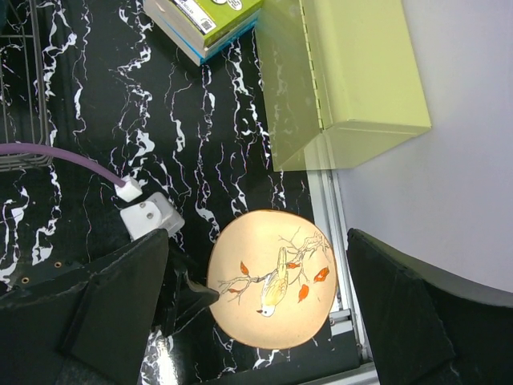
Looking at the orange-tan plate, how wide is it?
A: 39.8 cm
B: 19.8 cm
Answer:
B
distance from camera to the orange-tan plate?
A: 29.3 cm
B: 17.9 cm
C: 47.8 cm
Answer:
C
